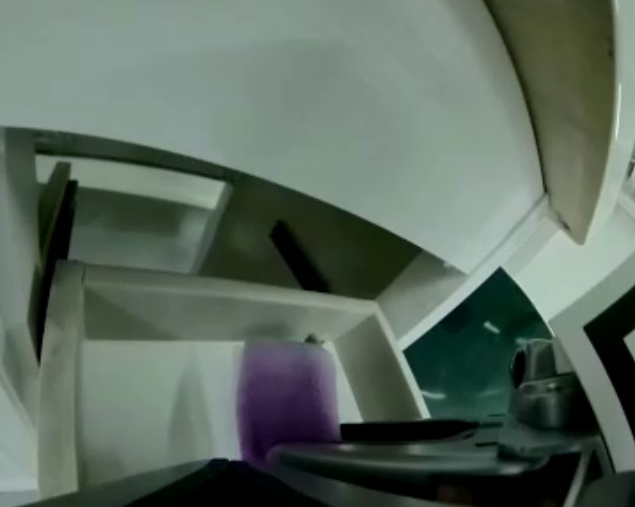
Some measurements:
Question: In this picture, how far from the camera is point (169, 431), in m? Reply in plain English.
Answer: The depth of point (169, 431) is 0.111 metres.

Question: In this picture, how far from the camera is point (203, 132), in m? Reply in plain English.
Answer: The depth of point (203, 132) is 0.060 metres.

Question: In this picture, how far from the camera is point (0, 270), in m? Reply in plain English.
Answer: The depth of point (0, 270) is 0.050 metres.

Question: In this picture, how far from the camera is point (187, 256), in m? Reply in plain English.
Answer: The depth of point (187, 256) is 0.594 metres.

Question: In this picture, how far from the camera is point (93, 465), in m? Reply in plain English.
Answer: The depth of point (93, 465) is 0.071 metres.

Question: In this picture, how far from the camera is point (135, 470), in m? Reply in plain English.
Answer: The depth of point (135, 470) is 0.084 metres.

